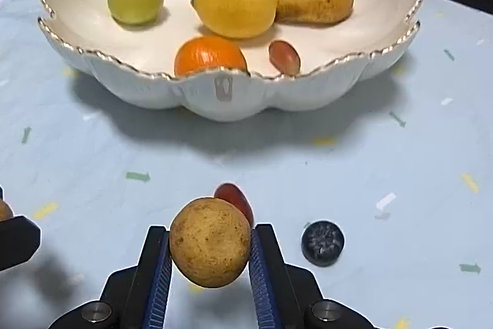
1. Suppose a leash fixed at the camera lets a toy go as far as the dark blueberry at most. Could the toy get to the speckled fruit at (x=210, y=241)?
Yes
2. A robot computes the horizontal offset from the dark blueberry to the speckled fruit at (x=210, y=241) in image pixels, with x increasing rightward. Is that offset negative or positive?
Negative
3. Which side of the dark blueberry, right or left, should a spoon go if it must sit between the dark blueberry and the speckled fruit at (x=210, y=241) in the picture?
Left
